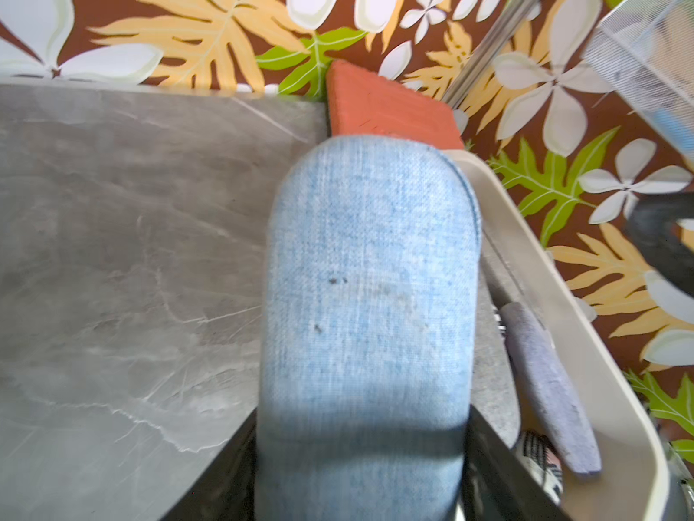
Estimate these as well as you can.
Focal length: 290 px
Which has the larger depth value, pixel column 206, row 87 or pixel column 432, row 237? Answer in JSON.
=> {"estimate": "pixel column 206, row 87"}
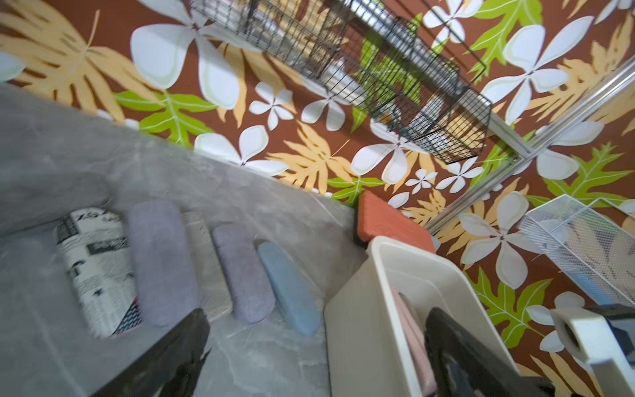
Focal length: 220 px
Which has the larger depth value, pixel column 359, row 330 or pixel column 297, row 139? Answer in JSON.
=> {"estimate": "pixel column 297, row 139"}
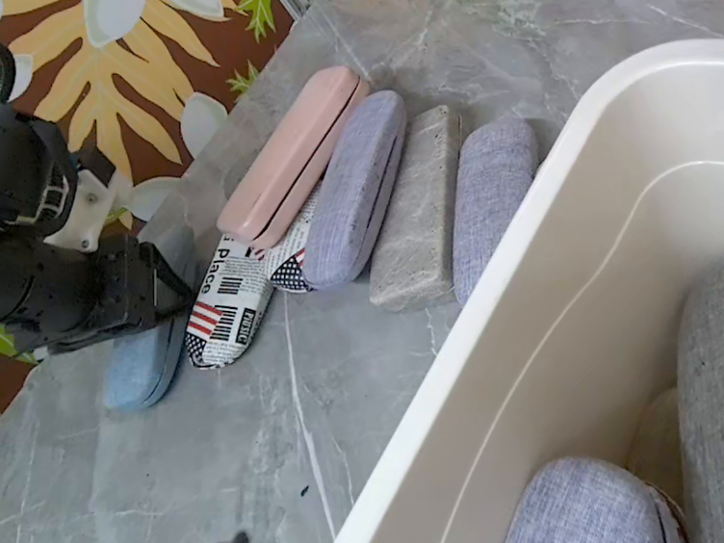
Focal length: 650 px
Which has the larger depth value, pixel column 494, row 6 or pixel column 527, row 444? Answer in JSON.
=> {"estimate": "pixel column 494, row 6"}
